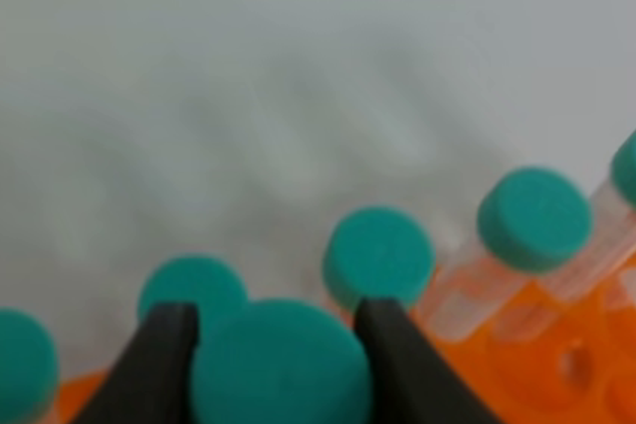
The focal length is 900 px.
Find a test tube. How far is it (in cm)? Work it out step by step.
Position in the image: (379, 254)
Edge pixels: (323, 274), (432, 244)
Size in the image = sqrt((432 - 323)^2 + (274 - 244)^2) = 113 px
Physical size: about 2.3 cm
Distance = focal length * physical size / size in the image = 900 * 2.3 / 113 = 18.3 cm
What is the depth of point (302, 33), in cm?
35.6
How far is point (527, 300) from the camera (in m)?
0.252
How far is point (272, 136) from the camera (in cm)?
32.7
